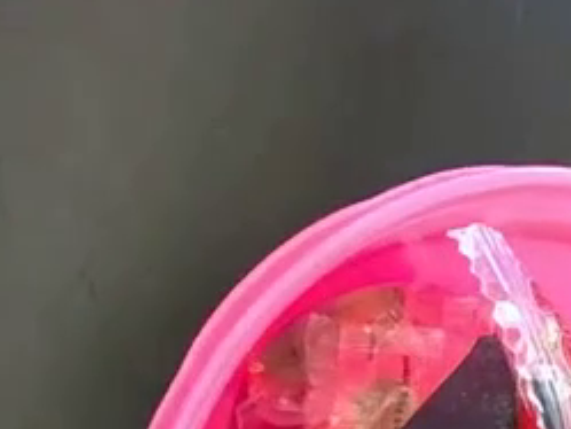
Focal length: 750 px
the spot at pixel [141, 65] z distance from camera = 24.2 cm.
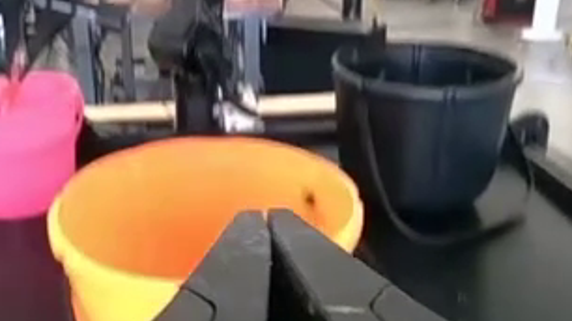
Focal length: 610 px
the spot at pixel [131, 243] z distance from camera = 39.6 cm.
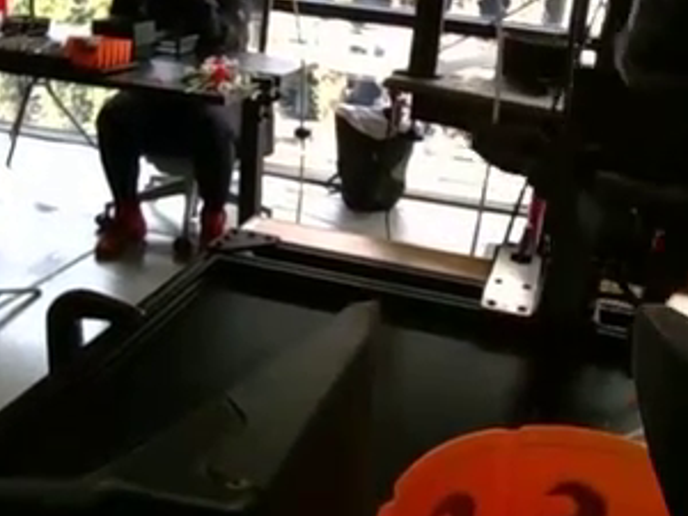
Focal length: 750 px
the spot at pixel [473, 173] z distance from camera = 333.6 cm.
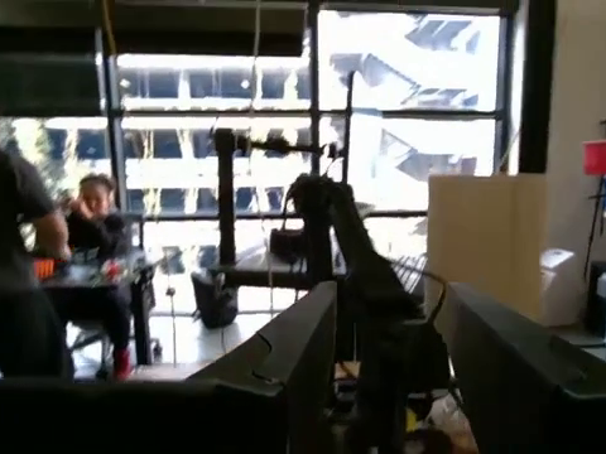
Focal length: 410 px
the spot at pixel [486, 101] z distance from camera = 324.4 cm.
